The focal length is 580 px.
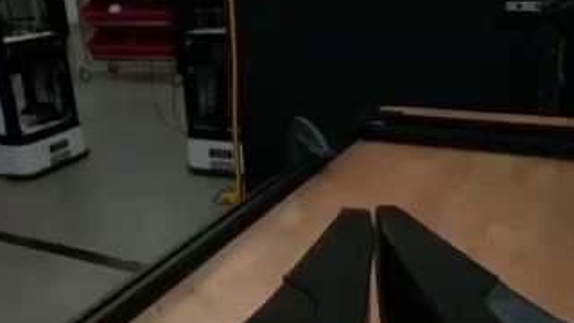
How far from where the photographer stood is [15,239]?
8.392ft

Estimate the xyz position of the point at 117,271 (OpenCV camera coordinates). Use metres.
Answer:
(-0.633, 0.411, 2.233)

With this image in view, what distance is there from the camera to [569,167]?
2.177 feet

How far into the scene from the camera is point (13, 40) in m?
3.087

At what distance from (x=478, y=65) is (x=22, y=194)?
2539 mm

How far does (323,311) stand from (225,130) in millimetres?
2966

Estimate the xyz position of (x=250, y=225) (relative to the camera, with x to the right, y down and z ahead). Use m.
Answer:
(-0.036, 0.063, 0.591)

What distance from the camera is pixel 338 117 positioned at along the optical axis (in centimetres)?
149.0

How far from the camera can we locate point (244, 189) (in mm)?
1747

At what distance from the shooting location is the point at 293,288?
74 mm

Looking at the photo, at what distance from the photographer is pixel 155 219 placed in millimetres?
2629

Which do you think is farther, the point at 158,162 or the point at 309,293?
the point at 158,162

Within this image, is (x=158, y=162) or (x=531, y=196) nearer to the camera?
(x=531, y=196)

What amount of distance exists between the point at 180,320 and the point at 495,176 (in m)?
0.394

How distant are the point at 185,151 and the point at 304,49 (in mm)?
2103

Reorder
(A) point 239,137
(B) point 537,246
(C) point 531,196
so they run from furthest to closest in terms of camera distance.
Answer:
(A) point 239,137, (C) point 531,196, (B) point 537,246

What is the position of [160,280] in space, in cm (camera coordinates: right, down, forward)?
(-10.3, 9.7, 48.7)

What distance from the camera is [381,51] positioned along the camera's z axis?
1360 millimetres

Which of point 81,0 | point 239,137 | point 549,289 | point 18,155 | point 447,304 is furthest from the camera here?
point 81,0

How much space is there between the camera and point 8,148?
10.555ft

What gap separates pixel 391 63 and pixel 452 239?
2.899 ft

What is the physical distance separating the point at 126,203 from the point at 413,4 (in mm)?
1948

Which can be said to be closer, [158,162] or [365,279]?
[365,279]
